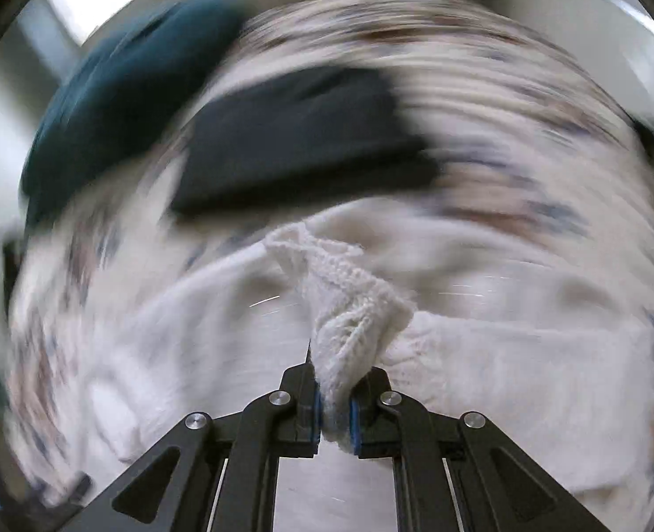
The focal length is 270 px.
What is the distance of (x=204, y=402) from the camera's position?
7.30 inches

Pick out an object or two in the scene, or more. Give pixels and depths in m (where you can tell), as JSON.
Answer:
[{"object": "folded black garment", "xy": [301, 137], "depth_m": 0.254}, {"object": "dark teal garment", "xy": [114, 89]}, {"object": "white sweater", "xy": [349, 319]}]

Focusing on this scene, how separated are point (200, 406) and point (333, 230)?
17.9cm

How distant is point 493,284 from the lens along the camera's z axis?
17.7 centimetres

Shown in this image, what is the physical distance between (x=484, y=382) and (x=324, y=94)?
0.32 meters

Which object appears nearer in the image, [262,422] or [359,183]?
[262,422]

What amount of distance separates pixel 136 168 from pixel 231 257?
33.9 centimetres

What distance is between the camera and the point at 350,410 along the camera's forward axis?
3.18 inches

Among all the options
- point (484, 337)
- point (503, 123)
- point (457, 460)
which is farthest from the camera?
point (503, 123)

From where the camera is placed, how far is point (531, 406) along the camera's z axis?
133 millimetres

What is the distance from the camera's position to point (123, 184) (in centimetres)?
36.8

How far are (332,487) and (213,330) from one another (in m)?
0.15

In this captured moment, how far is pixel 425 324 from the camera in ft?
0.58

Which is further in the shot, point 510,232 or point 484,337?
point 510,232

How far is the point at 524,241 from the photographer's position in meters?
0.18

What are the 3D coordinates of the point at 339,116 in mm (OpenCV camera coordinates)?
(13, -156, 255)

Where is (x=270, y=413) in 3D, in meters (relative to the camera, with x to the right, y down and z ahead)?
(-0.016, 0.042, 0.070)

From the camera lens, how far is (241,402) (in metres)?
0.18
